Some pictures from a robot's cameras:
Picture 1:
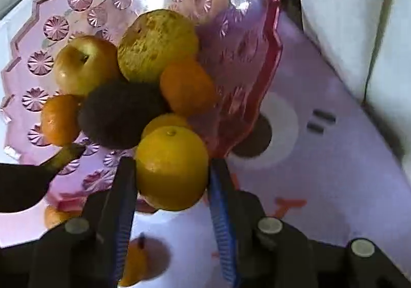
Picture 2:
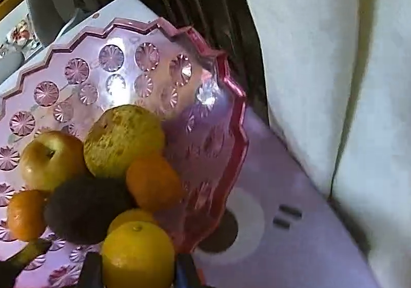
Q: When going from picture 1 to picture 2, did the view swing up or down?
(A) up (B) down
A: (A) up
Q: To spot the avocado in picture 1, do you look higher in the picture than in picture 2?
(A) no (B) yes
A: (B) yes
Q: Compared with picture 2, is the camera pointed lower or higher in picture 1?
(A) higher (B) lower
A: (B) lower
